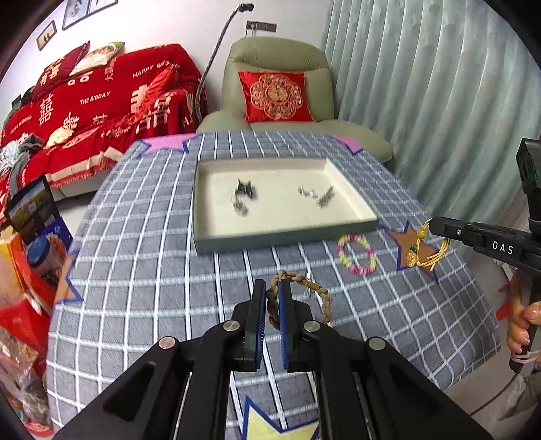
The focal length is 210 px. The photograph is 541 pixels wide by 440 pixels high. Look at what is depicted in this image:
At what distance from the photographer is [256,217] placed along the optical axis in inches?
12.83

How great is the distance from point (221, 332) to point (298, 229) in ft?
0.706

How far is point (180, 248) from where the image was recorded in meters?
0.269

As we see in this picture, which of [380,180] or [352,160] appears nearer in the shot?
[380,180]

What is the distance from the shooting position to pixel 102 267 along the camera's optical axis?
0.222m

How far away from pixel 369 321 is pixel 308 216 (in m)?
0.192

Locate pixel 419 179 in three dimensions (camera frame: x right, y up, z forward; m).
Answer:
(0.698, 0.247, 0.794)

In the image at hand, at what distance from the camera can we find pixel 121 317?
0.608ft

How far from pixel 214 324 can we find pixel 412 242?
366 mm

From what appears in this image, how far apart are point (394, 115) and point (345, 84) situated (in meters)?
0.531

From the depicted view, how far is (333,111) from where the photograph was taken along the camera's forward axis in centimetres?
127.1

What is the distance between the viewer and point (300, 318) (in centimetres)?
8.4

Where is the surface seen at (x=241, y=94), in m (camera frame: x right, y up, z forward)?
(-0.190, 0.824, 1.047)

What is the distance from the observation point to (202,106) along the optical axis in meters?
1.274

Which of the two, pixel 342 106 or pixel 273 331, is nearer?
pixel 273 331

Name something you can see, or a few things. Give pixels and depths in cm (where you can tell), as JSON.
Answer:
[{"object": "braided brown bracelet", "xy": [320, 293]}, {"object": "grey tray", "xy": [203, 203], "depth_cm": 33.4}, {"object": "green armchair", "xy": [276, 56], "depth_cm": 102.4}, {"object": "sunflower", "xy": [419, 249]}]

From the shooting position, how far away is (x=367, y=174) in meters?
0.506

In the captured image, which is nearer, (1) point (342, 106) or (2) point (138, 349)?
(2) point (138, 349)
